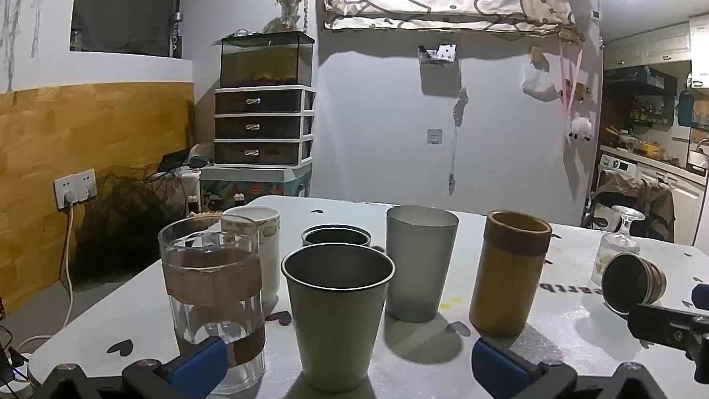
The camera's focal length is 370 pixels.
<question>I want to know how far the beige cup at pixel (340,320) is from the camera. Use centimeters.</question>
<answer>24.8 centimeters or so.</answer>
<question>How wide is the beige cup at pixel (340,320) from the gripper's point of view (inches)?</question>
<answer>Looks like 2.6 inches.</answer>
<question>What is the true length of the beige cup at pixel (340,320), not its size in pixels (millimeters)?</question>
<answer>Best guess, 116 millimeters.</answer>
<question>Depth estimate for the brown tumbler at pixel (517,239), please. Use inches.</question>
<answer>I'd say 12.7 inches.</answer>
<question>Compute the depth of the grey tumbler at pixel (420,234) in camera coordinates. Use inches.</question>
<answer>Estimated at 13.7 inches.</answer>
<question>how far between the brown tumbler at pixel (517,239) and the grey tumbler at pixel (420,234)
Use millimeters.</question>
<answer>It comes to 93 millimeters.</answer>
